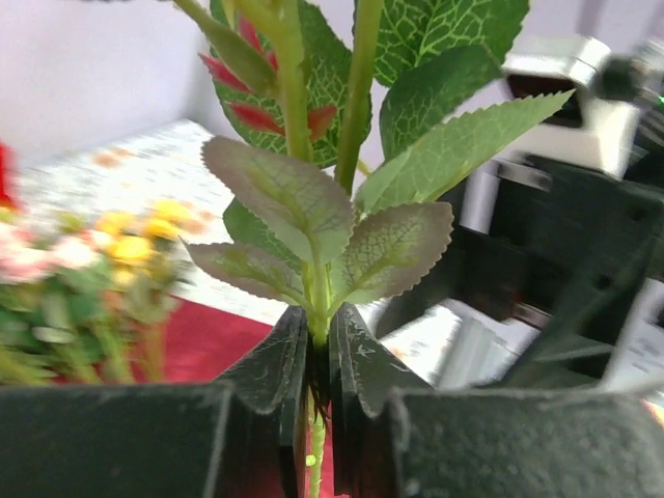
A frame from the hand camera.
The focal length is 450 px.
distance from camera to the point at 14,123: 0.645 m.
distance from camera to the point at 158,473: 0.029 m.
distance from camera to the point at 595,358: 0.215 m.
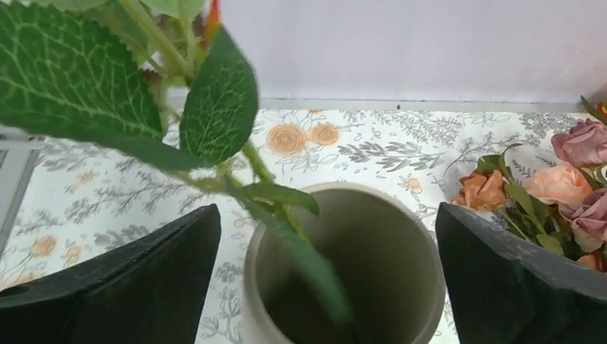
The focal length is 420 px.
distance from camera to the point at 372,176: 0.415 m.
distance from camera to the point at 536,199: 0.356 m.
distance from camera to the point at 222,248: 0.373 m.
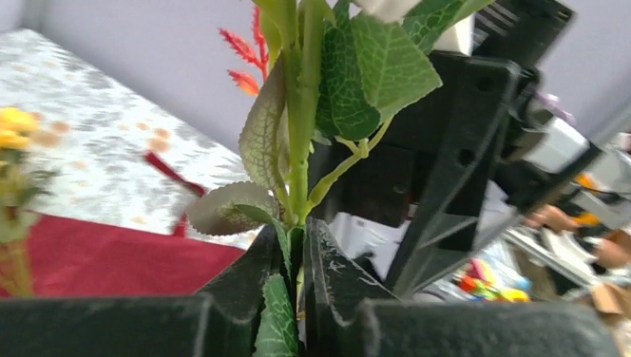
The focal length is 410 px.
distance from camera to the point at 2,10: 0.734 m.
distance from camera to the point at 378,95: 0.101 m.
distance from camera to the point at 439,72: 0.195 m.
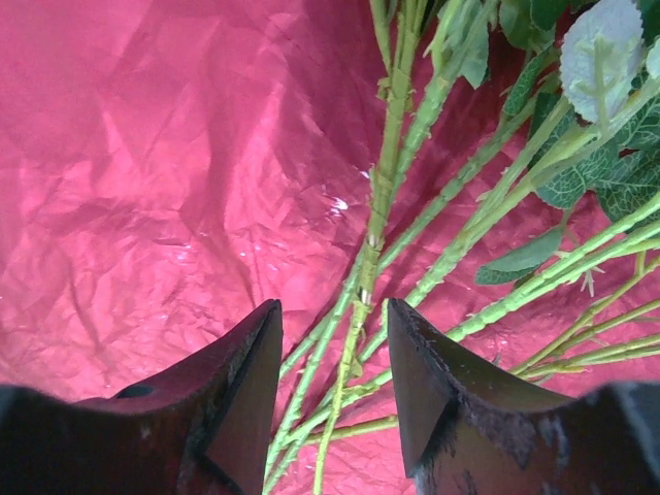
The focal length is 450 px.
distance from camera to the point at 549,106: 0.130 m.
distance from camera to the point at 411,73: 0.148 m.
distance from camera to the point at 88,330: 0.249 m.
